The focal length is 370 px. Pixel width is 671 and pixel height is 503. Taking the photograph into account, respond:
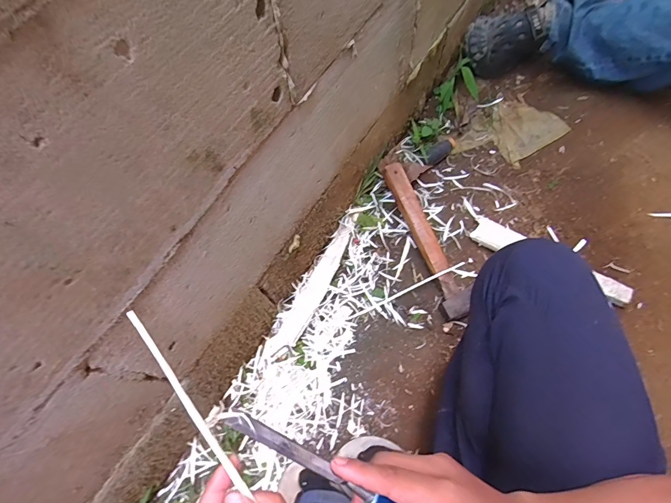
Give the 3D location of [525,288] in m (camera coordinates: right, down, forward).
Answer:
(0.185, 0.036, 0.364)

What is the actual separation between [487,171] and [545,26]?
13.40 inches

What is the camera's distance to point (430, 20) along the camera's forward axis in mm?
618

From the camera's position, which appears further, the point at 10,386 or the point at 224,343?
the point at 224,343

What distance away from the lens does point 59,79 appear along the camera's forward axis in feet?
0.609

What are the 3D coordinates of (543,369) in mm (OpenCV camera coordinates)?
(201, 114, 362)

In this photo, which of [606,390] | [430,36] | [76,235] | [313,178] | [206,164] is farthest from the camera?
[430,36]

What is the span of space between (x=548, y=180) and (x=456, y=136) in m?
0.215

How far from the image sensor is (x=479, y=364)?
1.294ft

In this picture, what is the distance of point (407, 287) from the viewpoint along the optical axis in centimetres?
68.6

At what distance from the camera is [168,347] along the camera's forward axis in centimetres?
40.8

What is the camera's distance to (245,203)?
40.3 centimetres

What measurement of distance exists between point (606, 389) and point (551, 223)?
46.3 cm

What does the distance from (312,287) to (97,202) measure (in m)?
0.464

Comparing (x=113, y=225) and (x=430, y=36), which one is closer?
(x=113, y=225)

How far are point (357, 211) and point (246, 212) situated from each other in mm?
352

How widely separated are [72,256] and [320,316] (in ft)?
1.564

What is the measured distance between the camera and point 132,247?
285mm

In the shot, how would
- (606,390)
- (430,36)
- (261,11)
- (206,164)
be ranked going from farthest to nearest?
(430,36), (606,390), (206,164), (261,11)

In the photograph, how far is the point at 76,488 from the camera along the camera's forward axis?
0.400 metres

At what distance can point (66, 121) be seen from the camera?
19.8cm

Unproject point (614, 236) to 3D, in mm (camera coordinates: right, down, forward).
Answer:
(514, -27, 690)
